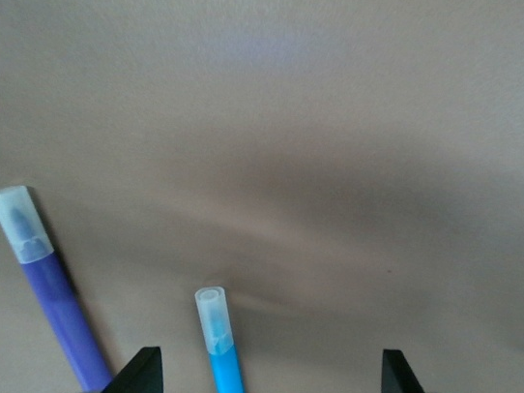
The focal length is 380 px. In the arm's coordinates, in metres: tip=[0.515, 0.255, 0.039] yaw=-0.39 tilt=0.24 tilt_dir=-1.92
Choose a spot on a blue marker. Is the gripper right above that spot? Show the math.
Blue marker: at (209, 298)
Spot straight below the gripper: (279, 300)
Gap right in the image ≈ -0.037 m
Gap up in the image ≈ 0.006 m
Image right, in the arm's axes = (cos(yaw), sin(yaw)) = (cos(-0.39), sin(-0.39)) = (0.925, -0.380)
Image up, in the arm's axes = (-sin(yaw), cos(yaw)) = (0.380, 0.925)
Move = gap right × image right + gap up × image up = -0.037 × (0.925, -0.380) + 0.006 × (0.380, 0.925) = (-0.032, 0.020) m
New position = tip + move = (0.515, 0.255) + (-0.032, 0.020) = (0.483, 0.275) m
Distance to move = √((-0.032)² + 0.020²) = 0.038 m
Lined up (within 0.02 m)? 0.038 ≥ 0.02, so no
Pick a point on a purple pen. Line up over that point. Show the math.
Purple pen: at (12, 203)
Spot straight below the gripper: (279, 300)
Gap right in the image ≈ -0.126 m
Gap up in the image ≈ 0.060 m
Image right, in the arm's axes = (cos(yaw), sin(yaw)) = (cos(-0.39), sin(-0.39)) = (0.925, -0.380)
Image up, in the arm's axes = (-sin(yaw), cos(yaw)) = (0.380, 0.925)
Move = gap right × image right + gap up × image up = -0.126 × (0.925, -0.380) + 0.060 × (0.380, 0.925) = (-0.094, 0.103) m
New position = tip + move = (0.515, 0.255) + (-0.094, 0.103) = (0.421, 0.358) m
Distance to move = √((-0.094)² + 0.103²) = 0.139 m
Lined up already (within 0.02 m)? 0.139 ≥ 0.02, so no
